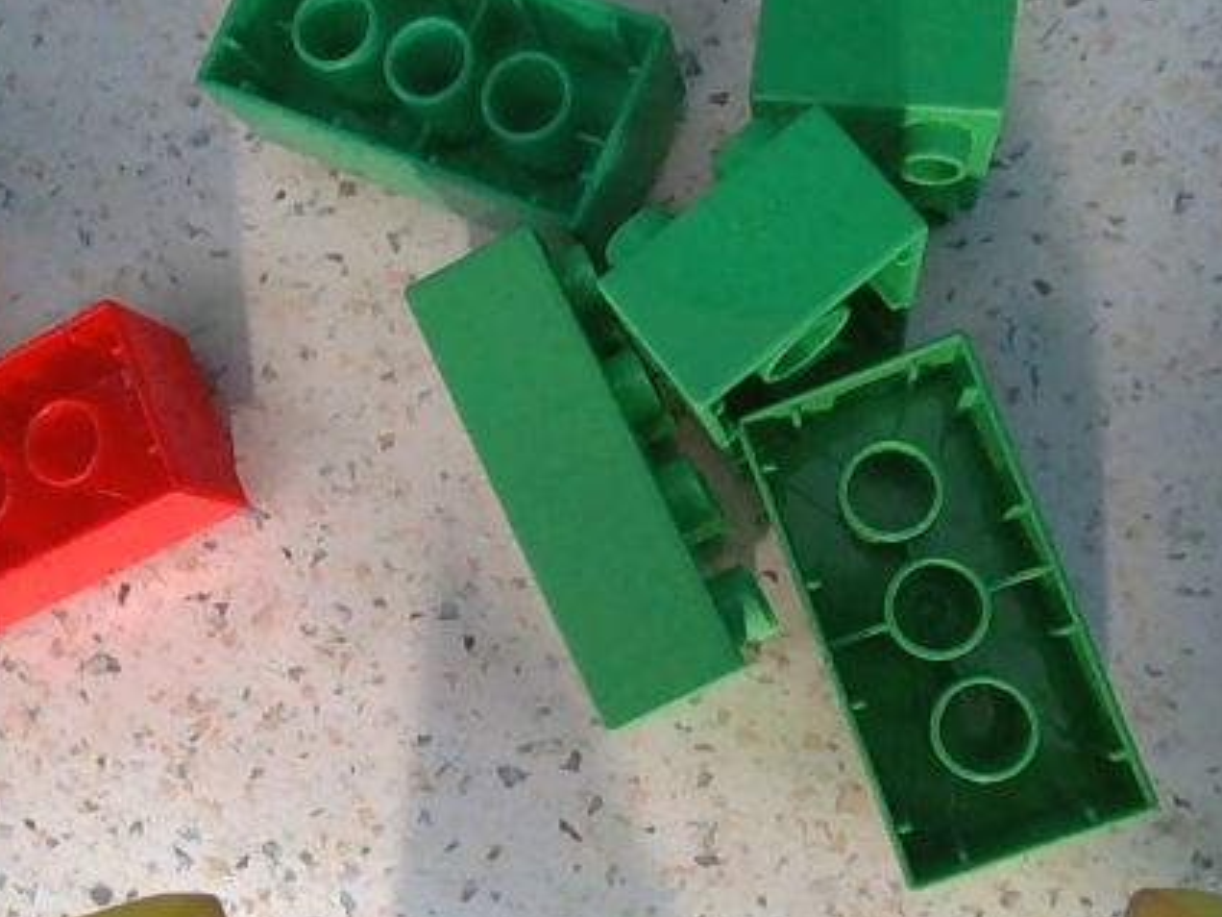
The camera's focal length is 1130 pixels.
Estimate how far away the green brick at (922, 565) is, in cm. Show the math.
Actual size: about 6.3 cm
Opposite edges: (849, 379), (1034, 846)
Size in the image = sqrt((1034 - 849)^2 + (846 - 379)^2) = 502 px
Depth = focal length * actual size / size in the image = 1130 * 6.3 / 502 = 14.2 cm
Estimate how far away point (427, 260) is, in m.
0.181
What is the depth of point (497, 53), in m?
0.168
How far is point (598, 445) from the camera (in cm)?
14.0
